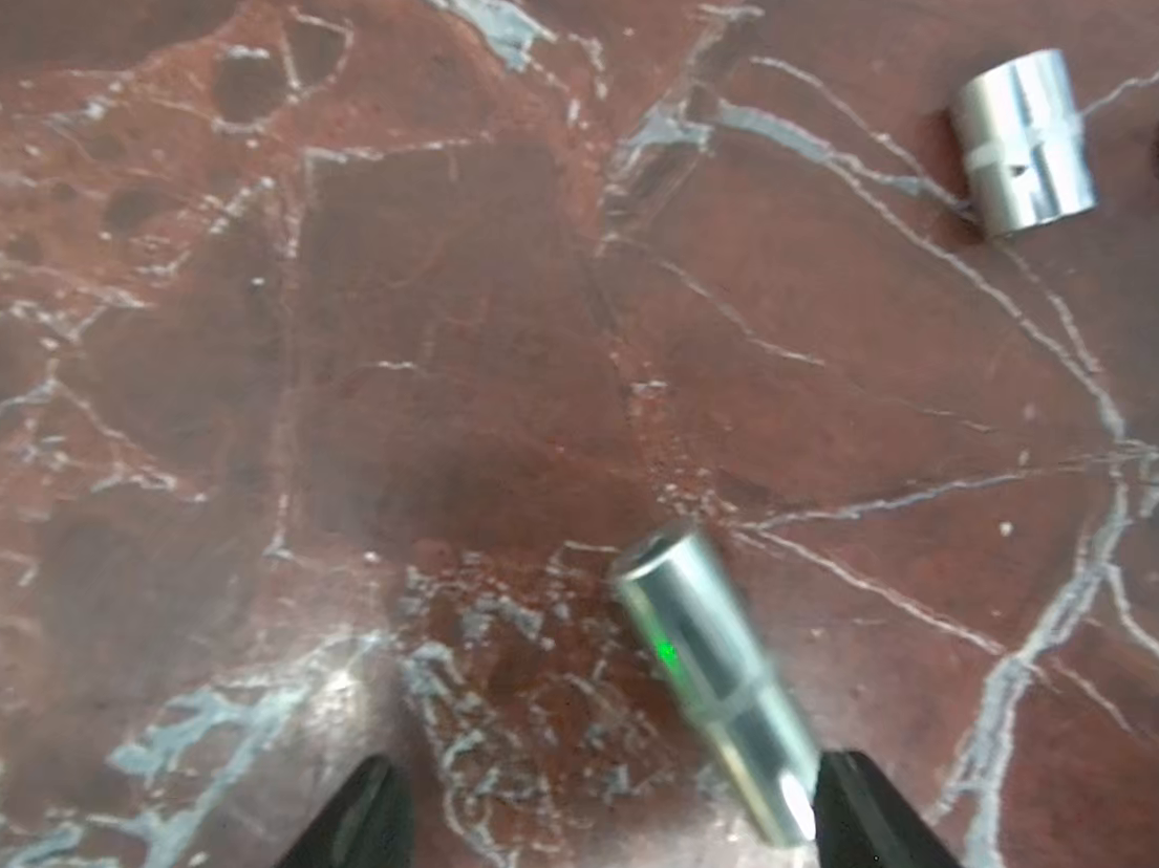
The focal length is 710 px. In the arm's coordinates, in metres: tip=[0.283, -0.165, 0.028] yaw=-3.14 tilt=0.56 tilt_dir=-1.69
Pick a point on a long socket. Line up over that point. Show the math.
Long socket: pixel (712, 682)
Where the gripper would land: (606, 751)
Error right in the picture ≈ 0.015 m
Error up in the picture ≈ 0.010 m
Picture right, in the arm's axes = (cos(yaw), sin(yaw)) = (cos(-3.14), sin(-3.14)) = (-1.000, -0.002)
Picture up, in the arm's axes = (-sin(yaw), cos(yaw)) = (0.002, -1.000)
Move = error right × picture right + error up × picture up = 0.015 × (-1.000, -0.002) + 0.010 × (0.002, -1.000) = (-0.015, -0.010) m
Goal = tip + move = (0.283, -0.165) + (-0.015, -0.010) = (0.268, -0.175) m
Distance to move = √((-0.015)² + (-0.010)²) = 0.018 m
Already lined up (within 0.02 m)? 0.018 < 0.02, so yes
